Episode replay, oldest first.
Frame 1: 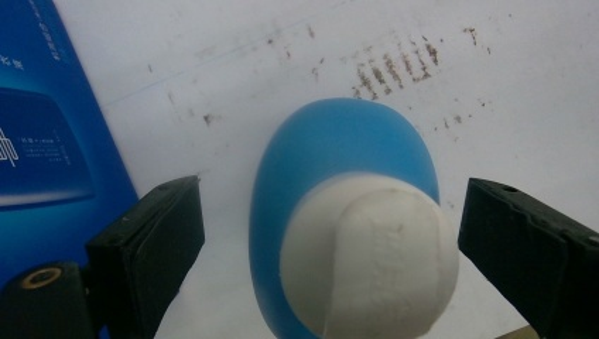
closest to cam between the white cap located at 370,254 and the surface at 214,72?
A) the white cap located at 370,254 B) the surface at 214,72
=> A
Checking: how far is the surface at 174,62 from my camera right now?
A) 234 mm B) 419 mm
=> A
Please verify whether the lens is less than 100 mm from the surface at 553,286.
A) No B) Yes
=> B
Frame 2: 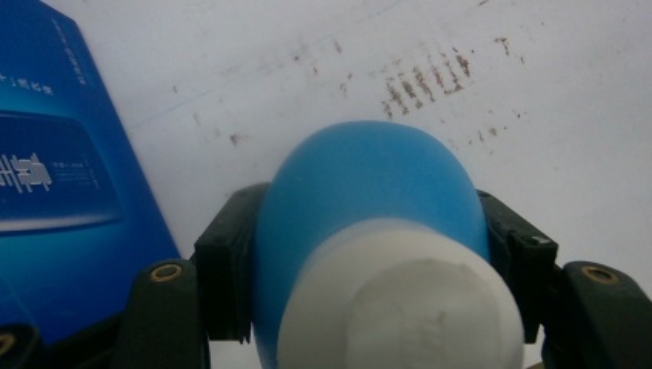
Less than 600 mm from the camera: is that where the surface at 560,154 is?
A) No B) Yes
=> B
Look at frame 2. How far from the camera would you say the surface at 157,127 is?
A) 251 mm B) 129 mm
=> A
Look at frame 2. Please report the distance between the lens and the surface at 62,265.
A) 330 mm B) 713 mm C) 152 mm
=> C
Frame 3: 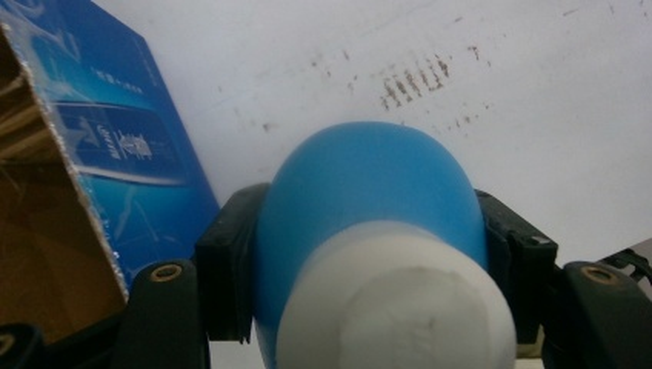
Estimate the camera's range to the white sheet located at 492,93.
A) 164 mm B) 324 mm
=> B
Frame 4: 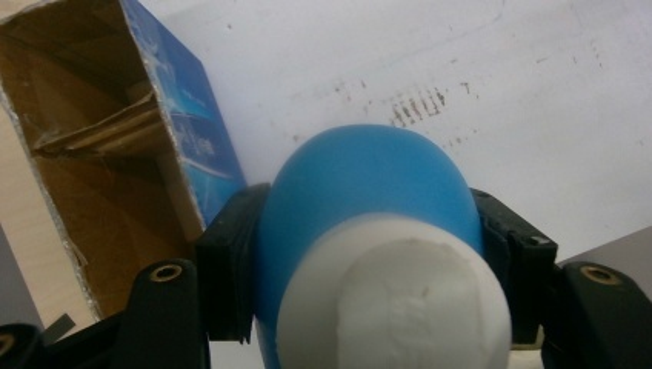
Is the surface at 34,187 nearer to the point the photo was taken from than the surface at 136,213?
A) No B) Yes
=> A
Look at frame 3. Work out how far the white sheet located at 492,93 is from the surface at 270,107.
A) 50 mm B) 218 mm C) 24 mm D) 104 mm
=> B
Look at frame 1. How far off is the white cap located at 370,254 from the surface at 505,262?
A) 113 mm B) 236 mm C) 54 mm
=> C
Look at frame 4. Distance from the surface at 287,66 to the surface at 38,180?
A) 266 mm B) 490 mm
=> A
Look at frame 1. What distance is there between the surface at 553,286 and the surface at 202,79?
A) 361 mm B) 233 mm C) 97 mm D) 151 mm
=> B
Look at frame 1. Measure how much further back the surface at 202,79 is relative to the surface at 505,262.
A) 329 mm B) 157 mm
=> B
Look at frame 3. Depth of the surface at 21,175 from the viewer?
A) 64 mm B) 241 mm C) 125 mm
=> B
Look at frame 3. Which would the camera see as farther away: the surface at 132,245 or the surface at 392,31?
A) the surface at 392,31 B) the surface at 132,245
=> A
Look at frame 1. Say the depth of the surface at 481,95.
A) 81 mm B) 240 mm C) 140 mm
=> B
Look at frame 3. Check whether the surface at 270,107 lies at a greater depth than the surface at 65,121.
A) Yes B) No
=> A
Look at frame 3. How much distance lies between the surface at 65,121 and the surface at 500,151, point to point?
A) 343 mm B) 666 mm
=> A
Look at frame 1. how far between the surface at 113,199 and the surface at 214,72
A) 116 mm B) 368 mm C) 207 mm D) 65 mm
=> A
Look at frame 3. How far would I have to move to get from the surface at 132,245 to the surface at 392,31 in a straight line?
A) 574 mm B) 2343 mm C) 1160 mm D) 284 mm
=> D
